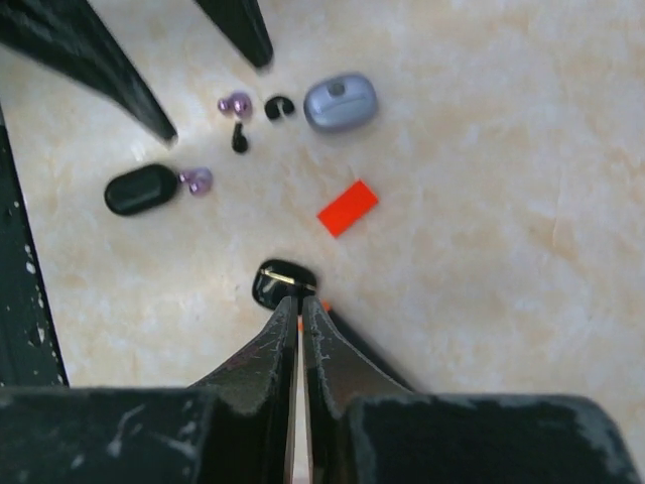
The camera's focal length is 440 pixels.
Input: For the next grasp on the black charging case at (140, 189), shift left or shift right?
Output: left
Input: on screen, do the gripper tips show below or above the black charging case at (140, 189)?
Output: below
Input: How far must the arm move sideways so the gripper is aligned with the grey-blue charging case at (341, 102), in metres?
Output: right by 0.029
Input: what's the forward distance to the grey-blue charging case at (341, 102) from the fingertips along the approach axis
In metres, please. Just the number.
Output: 0.249
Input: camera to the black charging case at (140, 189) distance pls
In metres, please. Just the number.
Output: 0.382
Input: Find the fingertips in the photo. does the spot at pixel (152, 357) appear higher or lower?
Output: lower
